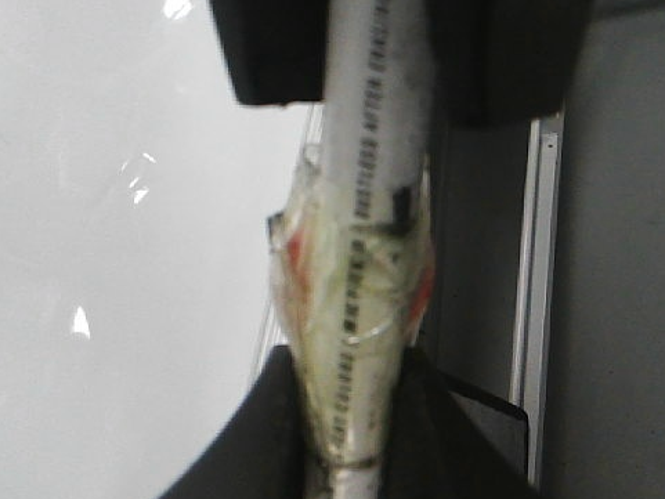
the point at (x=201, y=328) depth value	0.293 m
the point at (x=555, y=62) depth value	0.077 m
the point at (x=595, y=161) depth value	1.140 m
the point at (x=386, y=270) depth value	0.095 m
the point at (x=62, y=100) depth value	0.292 m
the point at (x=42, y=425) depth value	0.265 m
